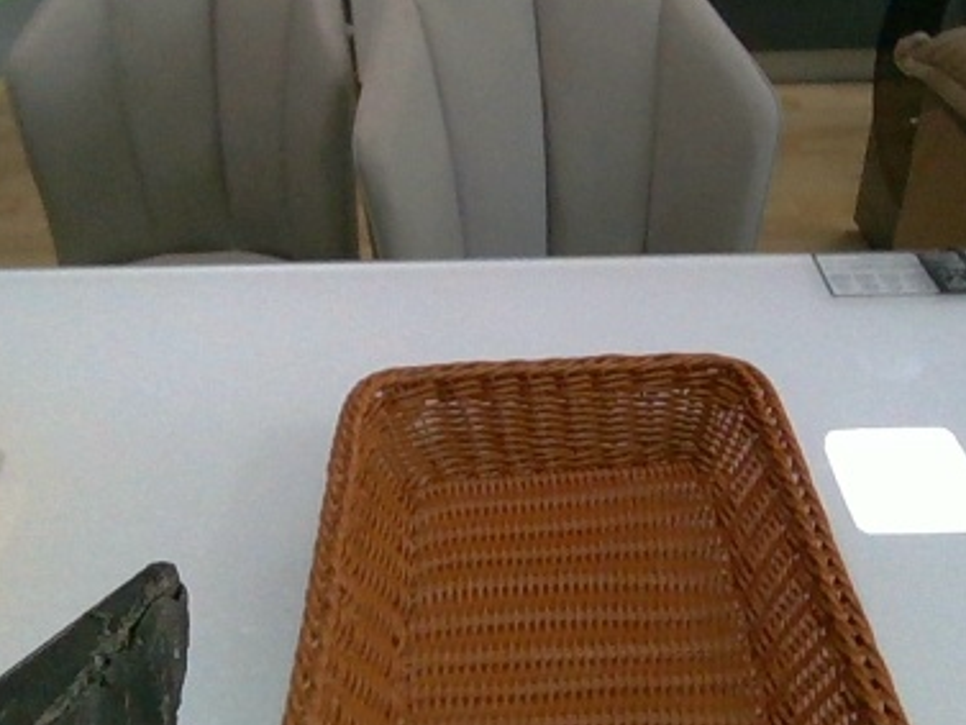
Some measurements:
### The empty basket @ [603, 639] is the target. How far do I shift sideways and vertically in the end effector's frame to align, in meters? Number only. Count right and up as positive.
(0.030, -0.304)

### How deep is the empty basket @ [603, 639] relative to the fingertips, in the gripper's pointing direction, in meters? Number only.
0.299

